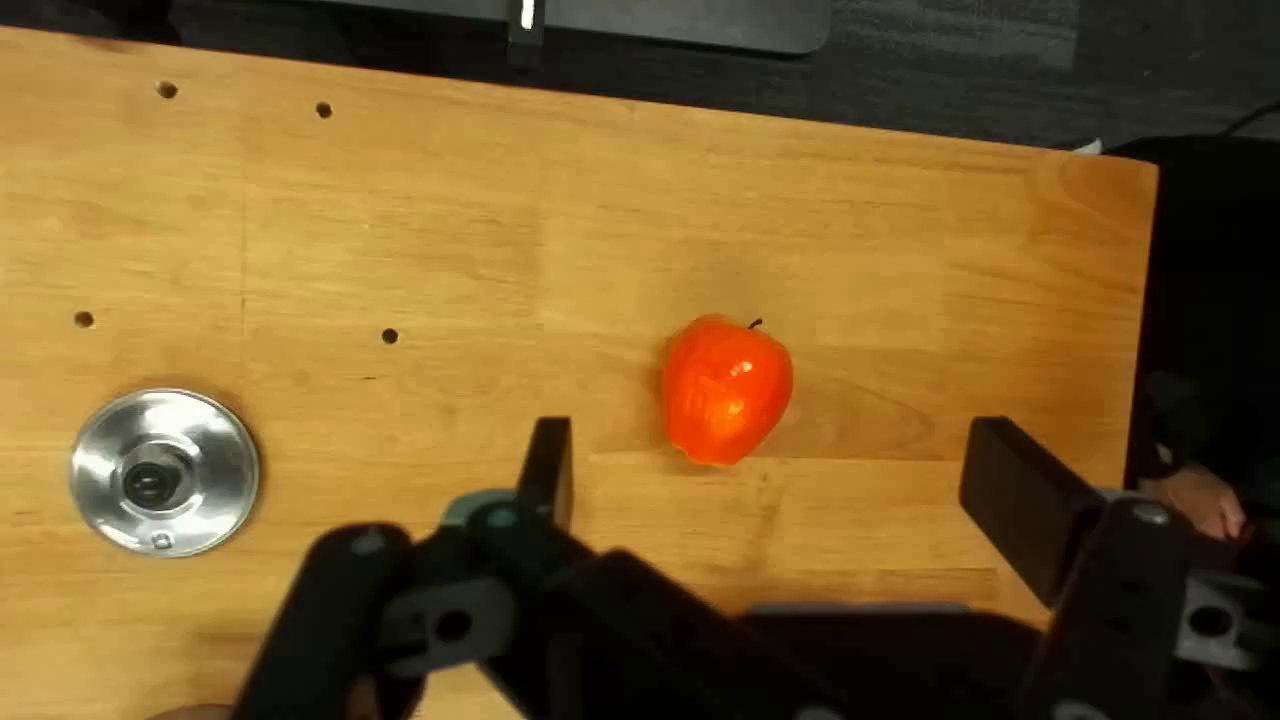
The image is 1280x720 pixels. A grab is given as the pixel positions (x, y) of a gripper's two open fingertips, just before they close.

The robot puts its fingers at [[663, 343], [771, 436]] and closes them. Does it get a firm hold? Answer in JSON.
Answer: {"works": true}

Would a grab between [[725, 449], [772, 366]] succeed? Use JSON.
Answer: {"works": false, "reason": "too_narrow"}

